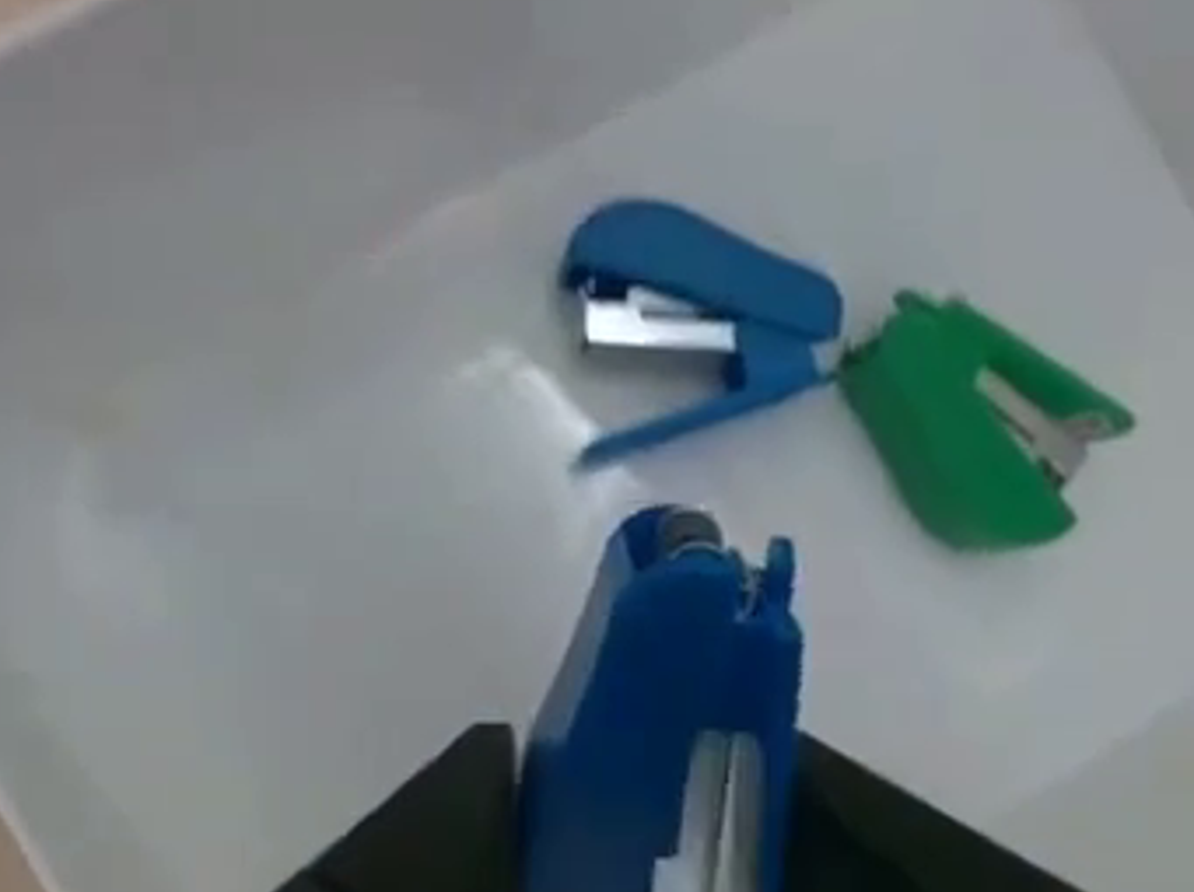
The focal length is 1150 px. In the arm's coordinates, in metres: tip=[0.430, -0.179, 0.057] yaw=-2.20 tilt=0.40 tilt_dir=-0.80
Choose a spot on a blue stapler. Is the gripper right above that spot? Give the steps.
Blue stapler: at (663, 732)
Spot straight below the gripper: (647, 779)
Gap right in the picture ≈ -0.001 m
Gap up in the picture ≈ 0.007 m
Picture right, in the arm's axes = (cos(yaw), sin(yaw)) = (cos(-2.20), sin(-2.20)) = (-0.589, -0.808)
Picture up, in the arm's axes = (-sin(yaw), cos(yaw)) = (0.808, -0.589)
Move = gap right · picture right + gap up · picture up = -0.001 · (-0.589, -0.808) + 0.007 · (0.808, -0.589) = (0.006, -0.003) m
Goal = tip + move = (0.430, -0.179) + (0.006, -0.003) = (0.436, -0.182) m
Length of the move = √(0.006² + (-0.003)²) = 0.007 m
Lined up (within 0.02 m)? 0.007 < 0.02, so yes
